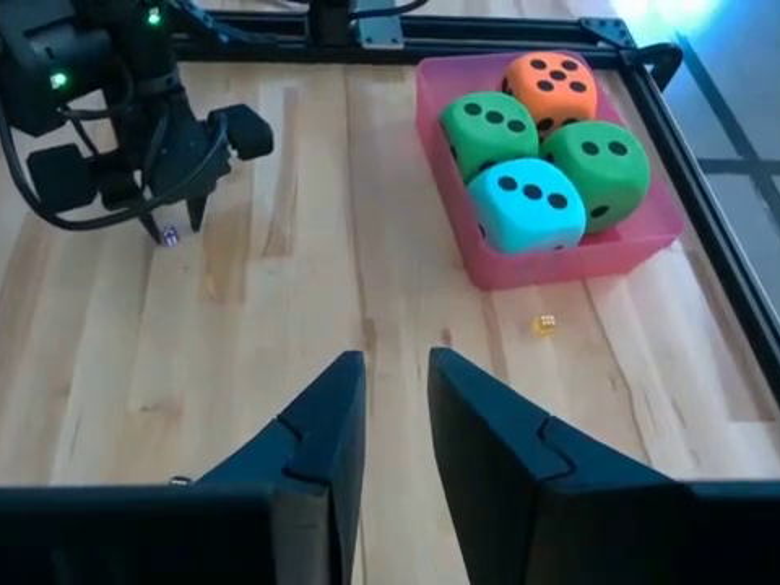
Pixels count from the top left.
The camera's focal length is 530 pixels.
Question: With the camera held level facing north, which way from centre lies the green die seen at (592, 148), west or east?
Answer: east

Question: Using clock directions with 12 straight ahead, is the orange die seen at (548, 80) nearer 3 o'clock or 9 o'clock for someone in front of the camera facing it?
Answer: 9 o'clock

